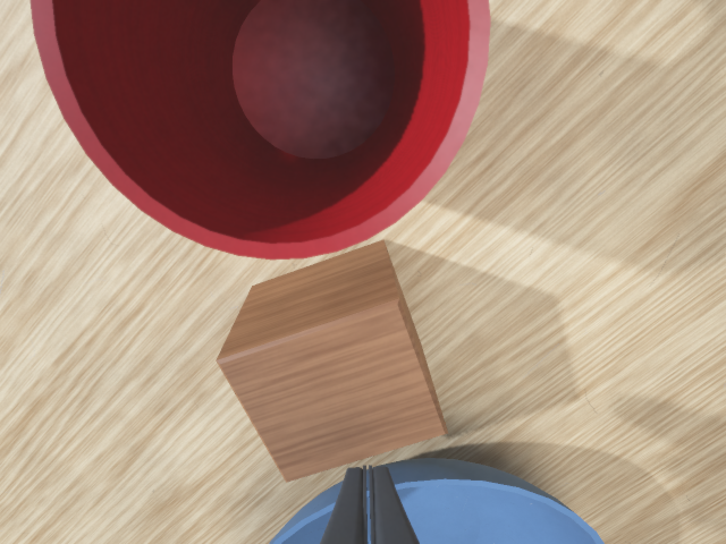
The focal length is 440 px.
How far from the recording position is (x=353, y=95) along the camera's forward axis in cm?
16.6

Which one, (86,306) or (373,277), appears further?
(86,306)

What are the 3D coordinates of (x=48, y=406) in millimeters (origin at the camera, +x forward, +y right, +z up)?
(218, -155, -66)

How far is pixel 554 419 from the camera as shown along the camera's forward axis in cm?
23.3

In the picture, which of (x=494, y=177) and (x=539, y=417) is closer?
(x=494, y=177)

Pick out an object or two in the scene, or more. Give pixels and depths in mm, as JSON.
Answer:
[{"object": "mug", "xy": [268, 110], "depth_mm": 167}, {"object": "block", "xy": [331, 364], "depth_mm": 142}]

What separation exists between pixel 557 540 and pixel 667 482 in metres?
0.08

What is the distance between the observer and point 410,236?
19.2cm

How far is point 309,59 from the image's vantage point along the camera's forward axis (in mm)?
161

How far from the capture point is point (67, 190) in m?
0.18

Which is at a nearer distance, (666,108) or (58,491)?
(666,108)

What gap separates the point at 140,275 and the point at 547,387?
0.663 feet

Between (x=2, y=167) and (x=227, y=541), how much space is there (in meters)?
0.22

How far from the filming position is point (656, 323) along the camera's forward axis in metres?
0.21

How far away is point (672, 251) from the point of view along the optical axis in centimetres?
19.9

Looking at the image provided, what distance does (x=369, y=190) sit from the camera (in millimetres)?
93

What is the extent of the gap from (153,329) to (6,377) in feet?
0.26

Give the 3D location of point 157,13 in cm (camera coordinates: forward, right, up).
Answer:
(9.3, -4.3, 5.5)
